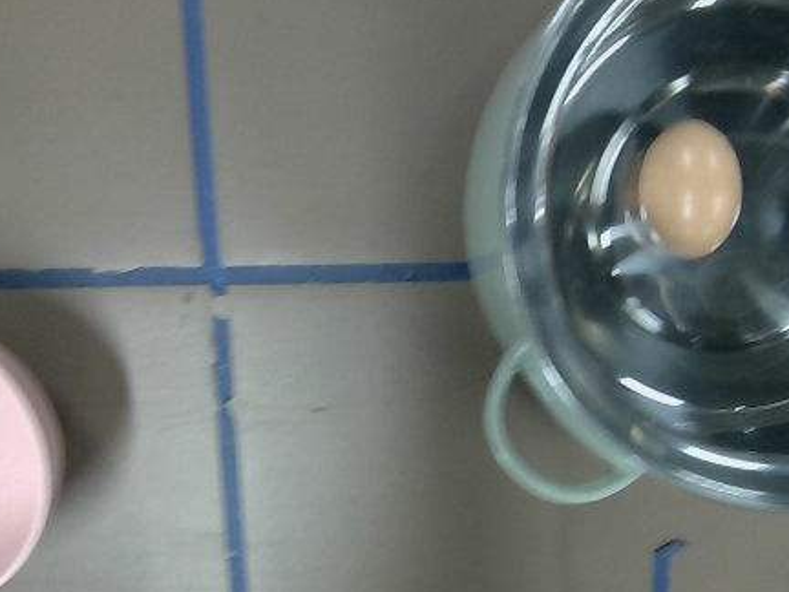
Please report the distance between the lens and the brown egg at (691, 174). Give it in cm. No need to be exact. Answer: 35 cm.
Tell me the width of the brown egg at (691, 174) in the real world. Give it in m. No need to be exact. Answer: 0.05 m.
